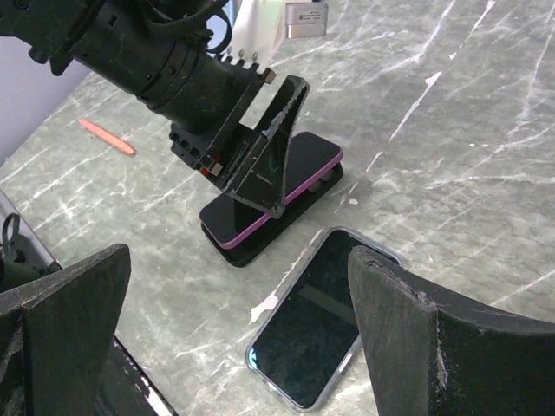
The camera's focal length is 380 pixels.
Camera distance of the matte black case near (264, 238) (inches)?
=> 15
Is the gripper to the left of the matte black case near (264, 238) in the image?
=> Yes.
